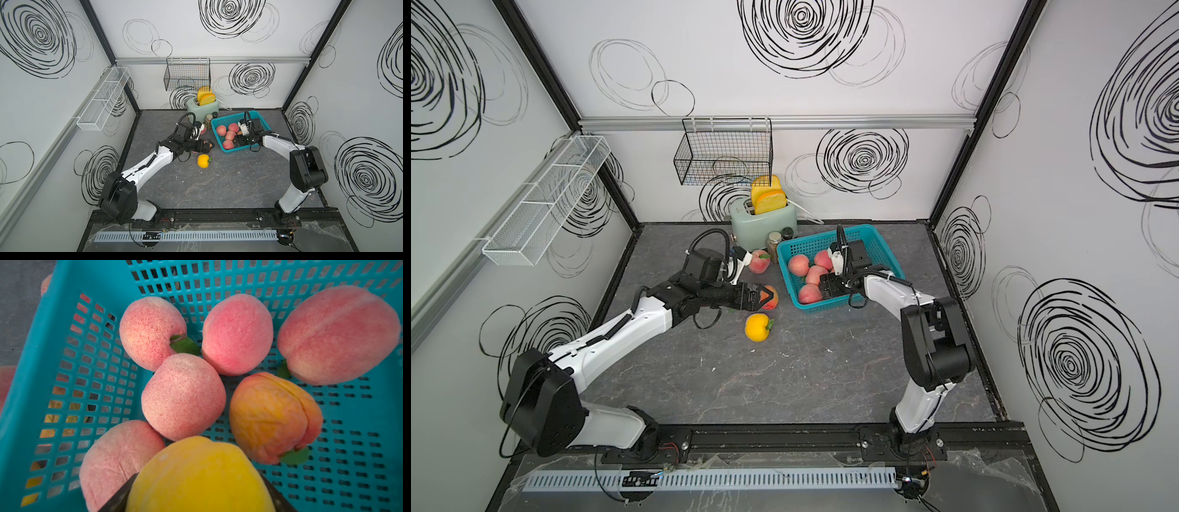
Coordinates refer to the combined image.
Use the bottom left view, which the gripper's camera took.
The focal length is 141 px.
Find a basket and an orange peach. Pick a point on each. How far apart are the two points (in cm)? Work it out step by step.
Basket: at (43, 347), depth ≈ 10.7 cm
Orange peach: at (272, 416), depth ≈ 10.0 cm
Difference across the image ≈ 17.8 cm
Depth difference = 10.7 - 10.0 = 0.7 cm
Distance = √(difference across the image² + depth difference²) = √(17.8² + 0.7²) = 17.8 cm
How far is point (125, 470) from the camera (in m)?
0.103
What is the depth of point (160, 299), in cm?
14.1
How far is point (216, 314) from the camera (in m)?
0.125
